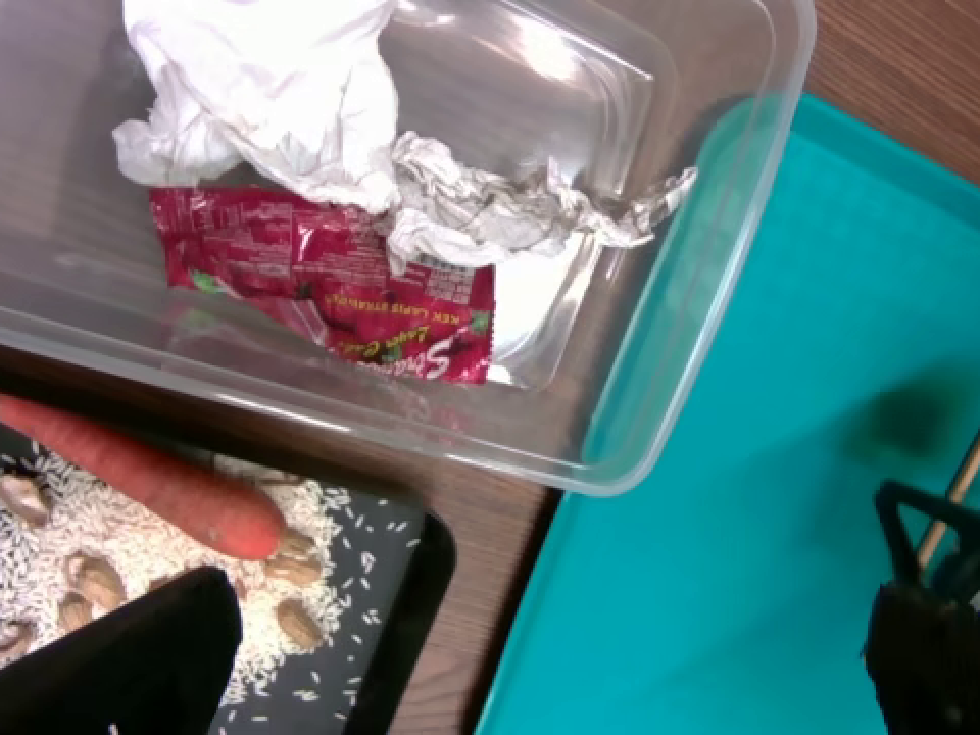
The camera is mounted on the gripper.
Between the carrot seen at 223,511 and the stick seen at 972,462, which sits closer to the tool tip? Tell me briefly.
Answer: The carrot is closer.
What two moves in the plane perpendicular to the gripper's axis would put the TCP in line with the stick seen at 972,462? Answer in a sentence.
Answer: It's 0.255 m right and 0.156 m down in the gripper's frame.
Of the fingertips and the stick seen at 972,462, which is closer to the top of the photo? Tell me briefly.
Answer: The stick seen at 972,462 is nearer the top of the photo than the fingertips.
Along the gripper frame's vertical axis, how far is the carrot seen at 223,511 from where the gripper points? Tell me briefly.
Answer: The gripper should go 0.098 m down.
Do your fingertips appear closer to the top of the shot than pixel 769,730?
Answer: Yes.
